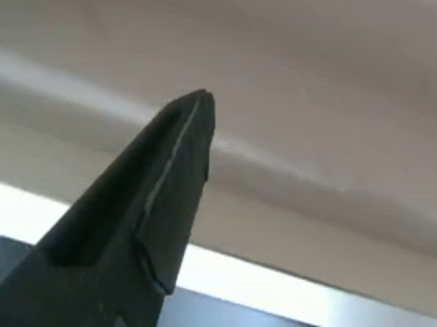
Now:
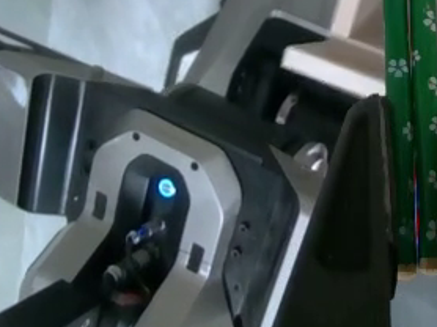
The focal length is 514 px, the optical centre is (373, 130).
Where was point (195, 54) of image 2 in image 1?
out of view
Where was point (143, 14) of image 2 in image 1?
out of view
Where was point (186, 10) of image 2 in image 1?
out of view
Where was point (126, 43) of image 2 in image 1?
out of view
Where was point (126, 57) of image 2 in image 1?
out of view
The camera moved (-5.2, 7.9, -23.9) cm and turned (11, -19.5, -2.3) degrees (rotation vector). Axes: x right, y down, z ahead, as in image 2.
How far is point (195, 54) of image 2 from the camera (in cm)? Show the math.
Match in image 1: out of view, so can't triangulate
Estimated depth ~ 83.9 cm
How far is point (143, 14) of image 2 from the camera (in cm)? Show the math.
Match in image 1: out of view, so can't triangulate
Estimated depth ~ 110.7 cm
